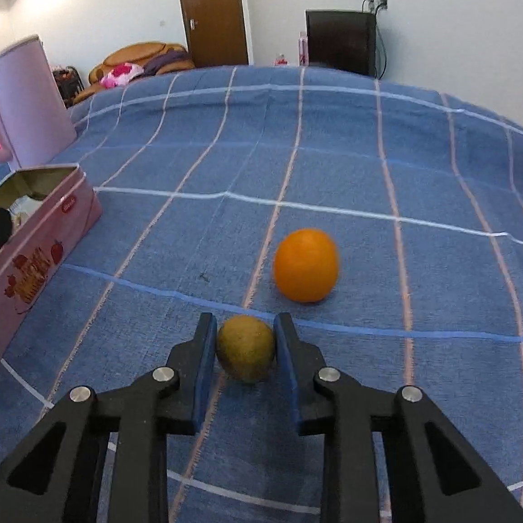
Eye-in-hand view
Q1. Splitting the image down the middle and listing items per half, on which half's list, right or left, does the pink kettle at 29,118 not appear?
A1. right

Q2. Suppose the lens is sharp at the distance of the orange at 306,259. Is the pink kettle at 29,118 blurry from being in front of the focus or behind the focus?
A2. behind the focus

Q3. If the wrist turned the camera toward the pink kettle at 29,118, would it be turning left or right?
A3. left

Q4. Reading the picture as a north-up map, is the pink kettle at 29,118 further north than the orange at 306,259?
A4. yes

